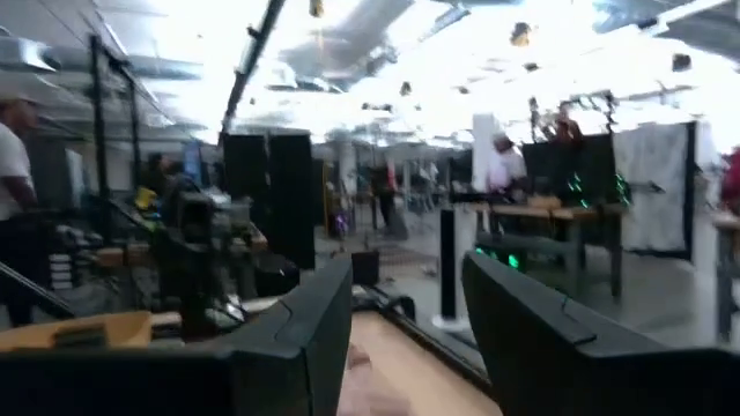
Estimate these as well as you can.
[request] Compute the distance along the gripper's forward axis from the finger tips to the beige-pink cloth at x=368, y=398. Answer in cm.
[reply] Approximately 25.6 cm.
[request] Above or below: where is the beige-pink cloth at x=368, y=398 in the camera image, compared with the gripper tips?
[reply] Below.
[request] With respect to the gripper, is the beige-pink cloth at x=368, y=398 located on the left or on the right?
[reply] Left.
